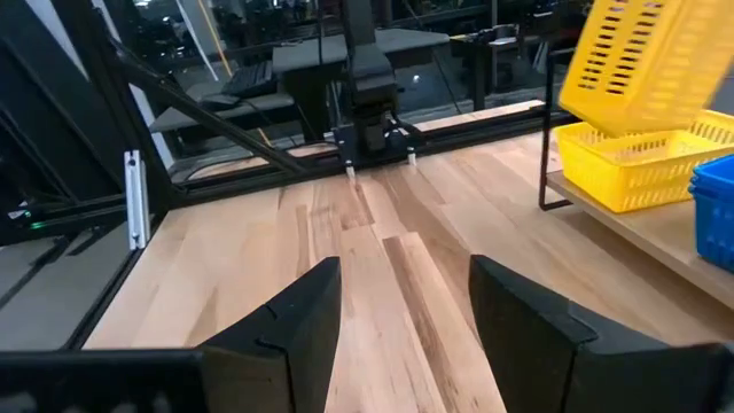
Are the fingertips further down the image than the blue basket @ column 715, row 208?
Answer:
yes
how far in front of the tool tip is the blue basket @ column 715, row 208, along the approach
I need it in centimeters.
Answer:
14.8 centimeters
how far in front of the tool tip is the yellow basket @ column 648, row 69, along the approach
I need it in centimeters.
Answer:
24.7 centimeters
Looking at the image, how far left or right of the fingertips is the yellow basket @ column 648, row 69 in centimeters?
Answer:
right 22.8 centimeters
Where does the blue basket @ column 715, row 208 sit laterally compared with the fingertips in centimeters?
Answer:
right 23.0 centimeters
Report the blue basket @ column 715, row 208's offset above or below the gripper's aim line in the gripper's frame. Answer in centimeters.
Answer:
down 3.6 centimeters
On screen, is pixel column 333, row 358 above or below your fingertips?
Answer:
below
